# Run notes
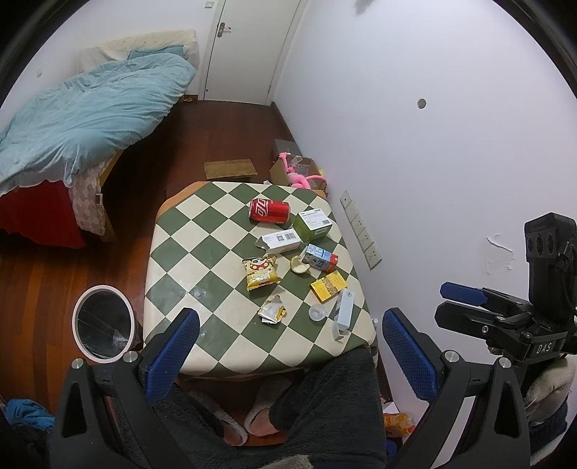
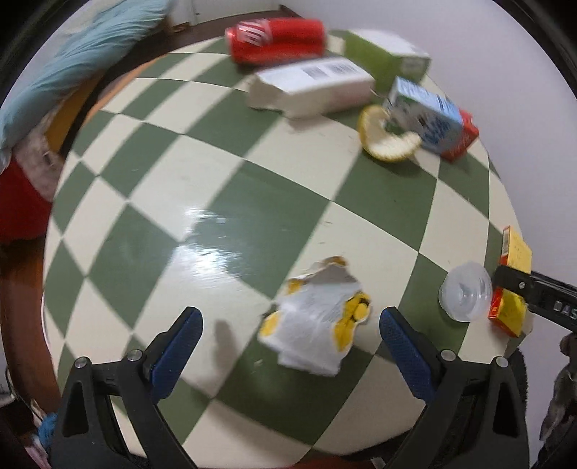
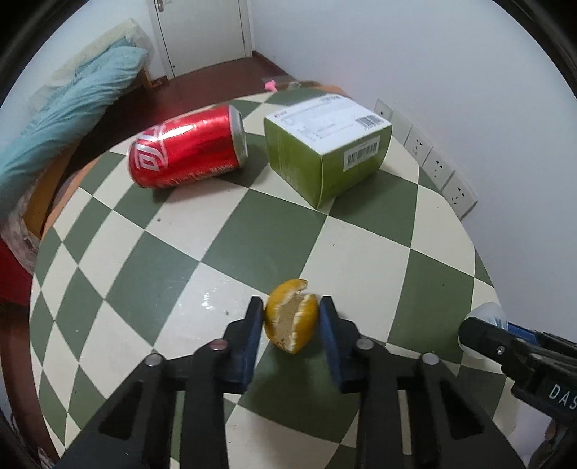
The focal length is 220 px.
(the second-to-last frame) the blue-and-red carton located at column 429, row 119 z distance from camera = 143 millimeters
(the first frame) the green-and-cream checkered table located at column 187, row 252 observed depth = 525 millimeters
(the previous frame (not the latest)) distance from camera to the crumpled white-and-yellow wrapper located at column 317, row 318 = 121 millimeters
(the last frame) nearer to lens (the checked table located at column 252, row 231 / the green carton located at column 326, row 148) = the green carton
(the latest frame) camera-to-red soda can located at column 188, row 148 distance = 183 millimeters
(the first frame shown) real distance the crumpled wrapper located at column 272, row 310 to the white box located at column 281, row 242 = 184 millimeters
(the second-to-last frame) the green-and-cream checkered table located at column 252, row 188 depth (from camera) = 165 millimeters
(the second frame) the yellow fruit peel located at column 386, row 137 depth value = 164 millimeters
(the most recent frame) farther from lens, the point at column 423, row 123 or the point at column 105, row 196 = the point at column 423, row 123
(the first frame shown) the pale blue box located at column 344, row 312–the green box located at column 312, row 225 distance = 256 millimeters
